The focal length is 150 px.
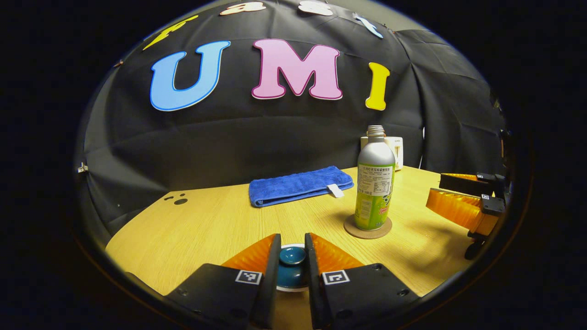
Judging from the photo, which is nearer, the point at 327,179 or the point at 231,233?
the point at 231,233

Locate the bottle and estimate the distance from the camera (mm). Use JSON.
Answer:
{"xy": [375, 184], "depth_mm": 194}

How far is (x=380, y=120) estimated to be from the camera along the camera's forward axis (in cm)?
61.7

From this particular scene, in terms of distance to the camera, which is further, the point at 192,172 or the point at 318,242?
the point at 192,172

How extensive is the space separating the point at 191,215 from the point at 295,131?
0.50 m

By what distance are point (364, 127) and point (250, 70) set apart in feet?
1.90

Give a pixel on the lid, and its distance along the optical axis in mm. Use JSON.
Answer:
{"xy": [292, 256], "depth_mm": 107}

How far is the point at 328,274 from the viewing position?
0.06 m

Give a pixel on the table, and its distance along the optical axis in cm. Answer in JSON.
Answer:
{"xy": [202, 229], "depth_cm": 27.1}

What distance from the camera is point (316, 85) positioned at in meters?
0.49

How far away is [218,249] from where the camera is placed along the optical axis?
8.13 inches

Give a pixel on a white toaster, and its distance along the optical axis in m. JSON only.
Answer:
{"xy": [396, 148], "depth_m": 0.501}

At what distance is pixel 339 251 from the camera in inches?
3.82

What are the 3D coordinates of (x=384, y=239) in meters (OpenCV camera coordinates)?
(0.157, 0.138, 0.187)

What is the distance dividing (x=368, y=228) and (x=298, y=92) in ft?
1.75

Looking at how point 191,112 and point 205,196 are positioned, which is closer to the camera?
point 191,112

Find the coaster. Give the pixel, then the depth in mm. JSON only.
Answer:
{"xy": [368, 234], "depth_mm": 207}

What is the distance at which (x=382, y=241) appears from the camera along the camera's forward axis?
0.600ft

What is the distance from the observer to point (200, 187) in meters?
0.54

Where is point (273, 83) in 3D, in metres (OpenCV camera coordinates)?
(-0.068, -0.350, 0.445)

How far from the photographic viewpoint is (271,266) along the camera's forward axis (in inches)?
3.11

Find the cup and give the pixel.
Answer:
(293, 280)

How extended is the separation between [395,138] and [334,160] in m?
0.31
